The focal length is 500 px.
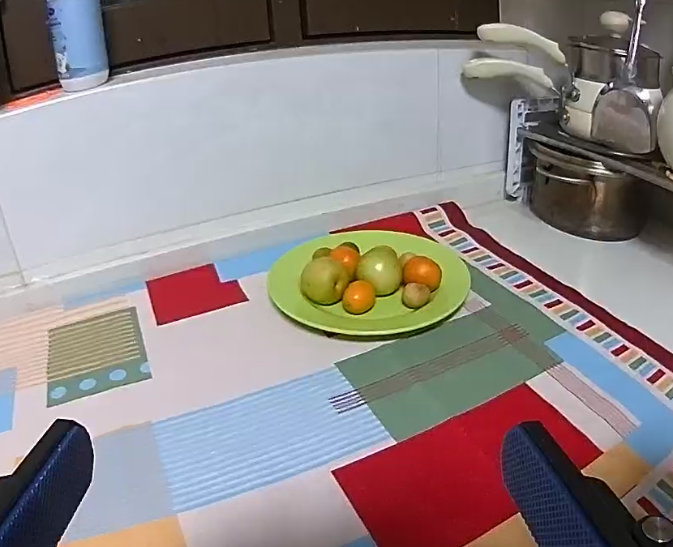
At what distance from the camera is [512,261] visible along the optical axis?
60.1 cm

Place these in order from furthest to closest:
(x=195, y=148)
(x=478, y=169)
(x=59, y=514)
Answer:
(x=478, y=169) → (x=195, y=148) → (x=59, y=514)

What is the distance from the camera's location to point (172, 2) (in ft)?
1.710

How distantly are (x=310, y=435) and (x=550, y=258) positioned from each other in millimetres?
407

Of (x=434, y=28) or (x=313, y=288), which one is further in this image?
(x=434, y=28)

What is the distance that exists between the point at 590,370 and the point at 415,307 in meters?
0.189

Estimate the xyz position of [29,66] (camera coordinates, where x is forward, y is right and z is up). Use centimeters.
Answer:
(47.1, -35.8, 25.0)

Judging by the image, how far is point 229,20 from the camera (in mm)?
563

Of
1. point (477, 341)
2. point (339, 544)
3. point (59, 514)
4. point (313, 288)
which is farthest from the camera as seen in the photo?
point (313, 288)

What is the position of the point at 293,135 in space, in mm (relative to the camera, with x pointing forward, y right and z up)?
(600, -51, 171)

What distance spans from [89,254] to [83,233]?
27 millimetres

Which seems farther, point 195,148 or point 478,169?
point 478,169

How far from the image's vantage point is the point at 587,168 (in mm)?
601

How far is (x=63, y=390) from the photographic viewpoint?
41.4cm

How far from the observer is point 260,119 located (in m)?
0.572

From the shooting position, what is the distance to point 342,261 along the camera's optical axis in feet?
1.779

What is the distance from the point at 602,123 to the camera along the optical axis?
1.891 feet

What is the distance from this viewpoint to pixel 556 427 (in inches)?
14.13

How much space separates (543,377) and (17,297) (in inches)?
22.63

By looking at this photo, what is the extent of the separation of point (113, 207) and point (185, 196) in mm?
88

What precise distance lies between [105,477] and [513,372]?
353 millimetres

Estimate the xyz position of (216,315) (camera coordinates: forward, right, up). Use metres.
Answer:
(0.524, -0.129, -0.045)

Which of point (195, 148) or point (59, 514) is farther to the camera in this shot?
point (195, 148)
